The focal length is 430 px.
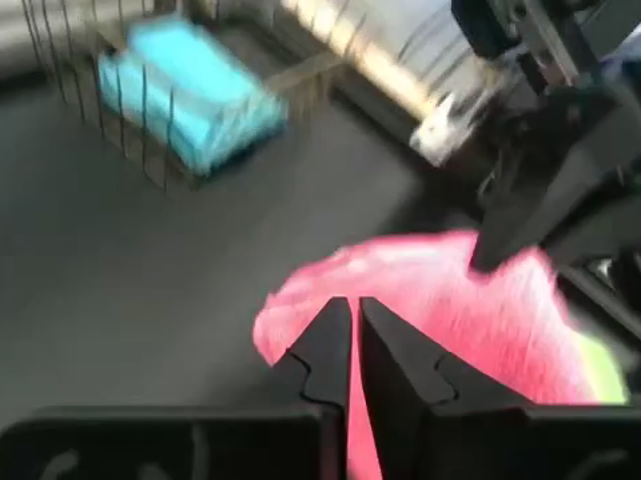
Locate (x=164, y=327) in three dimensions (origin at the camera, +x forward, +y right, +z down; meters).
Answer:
(0.313, -0.114, 0.064)

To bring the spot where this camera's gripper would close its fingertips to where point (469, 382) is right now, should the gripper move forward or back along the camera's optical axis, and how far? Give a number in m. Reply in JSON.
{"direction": "back", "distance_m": 0.046}

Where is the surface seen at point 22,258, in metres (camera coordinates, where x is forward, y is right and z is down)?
(0.298, -0.209, 0.013)

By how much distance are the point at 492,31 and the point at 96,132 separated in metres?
0.338

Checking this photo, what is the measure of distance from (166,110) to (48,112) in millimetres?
104

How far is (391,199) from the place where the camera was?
1.659ft

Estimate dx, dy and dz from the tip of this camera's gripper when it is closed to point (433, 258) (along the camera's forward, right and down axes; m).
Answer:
(0.049, 0.032, -0.013)

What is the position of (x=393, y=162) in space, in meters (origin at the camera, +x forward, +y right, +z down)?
(0.549, 0.092, -0.099)

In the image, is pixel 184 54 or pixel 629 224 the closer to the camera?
pixel 629 224

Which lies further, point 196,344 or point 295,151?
point 295,151

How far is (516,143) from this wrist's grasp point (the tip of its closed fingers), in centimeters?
11.8

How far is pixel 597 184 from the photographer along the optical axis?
16.4 cm

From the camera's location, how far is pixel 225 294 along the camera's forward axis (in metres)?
0.348

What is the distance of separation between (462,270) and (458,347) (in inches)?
1.11

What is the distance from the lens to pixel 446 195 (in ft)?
1.834

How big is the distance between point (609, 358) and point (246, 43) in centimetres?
59.2

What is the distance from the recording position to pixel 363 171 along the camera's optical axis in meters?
0.513

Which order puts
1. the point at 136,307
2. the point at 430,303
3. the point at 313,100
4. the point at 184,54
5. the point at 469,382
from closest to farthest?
the point at 469,382 → the point at 430,303 → the point at 136,307 → the point at 184,54 → the point at 313,100

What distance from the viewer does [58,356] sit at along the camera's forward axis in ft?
0.897

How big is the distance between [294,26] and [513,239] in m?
0.555

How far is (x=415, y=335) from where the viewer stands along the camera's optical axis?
0.268 feet

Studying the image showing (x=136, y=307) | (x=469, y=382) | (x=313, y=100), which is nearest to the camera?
(x=469, y=382)

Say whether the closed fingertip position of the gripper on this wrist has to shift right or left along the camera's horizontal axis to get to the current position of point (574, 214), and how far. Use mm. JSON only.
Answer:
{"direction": "right", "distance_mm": 91}

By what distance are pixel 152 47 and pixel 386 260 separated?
37.4 centimetres

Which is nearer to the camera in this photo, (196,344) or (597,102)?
(597,102)

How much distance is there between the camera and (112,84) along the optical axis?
0.397 meters

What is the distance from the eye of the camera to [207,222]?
0.381m
